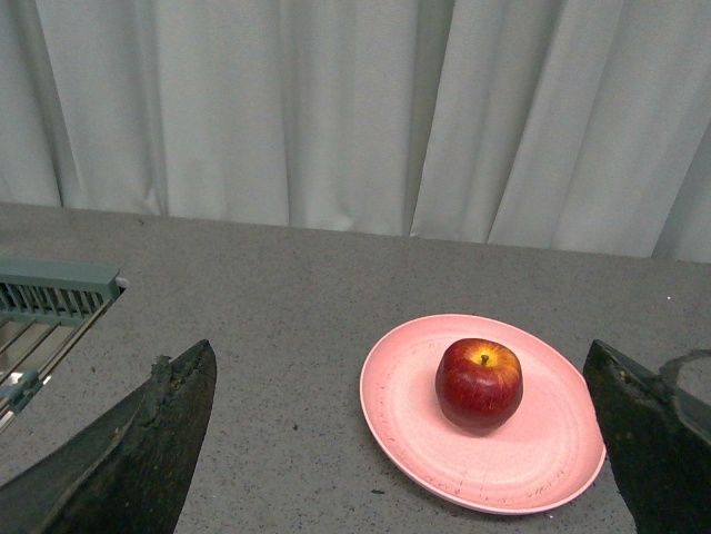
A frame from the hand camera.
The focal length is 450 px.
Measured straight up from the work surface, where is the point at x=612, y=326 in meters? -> approximately 0.00 m
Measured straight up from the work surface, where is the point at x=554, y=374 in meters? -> approximately 0.02 m
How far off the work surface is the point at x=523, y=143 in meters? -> approximately 0.17 m
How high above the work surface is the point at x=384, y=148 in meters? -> approximately 0.15 m
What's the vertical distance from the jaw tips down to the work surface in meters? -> approximately 0.28 m
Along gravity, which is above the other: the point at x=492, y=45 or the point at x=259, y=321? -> the point at x=492, y=45
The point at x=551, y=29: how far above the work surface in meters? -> approximately 0.31 m
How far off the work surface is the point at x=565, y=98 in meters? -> approximately 0.24 m
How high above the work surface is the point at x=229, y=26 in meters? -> approximately 0.30 m
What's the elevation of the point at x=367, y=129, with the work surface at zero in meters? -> approximately 0.17 m
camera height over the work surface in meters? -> approximately 0.35 m
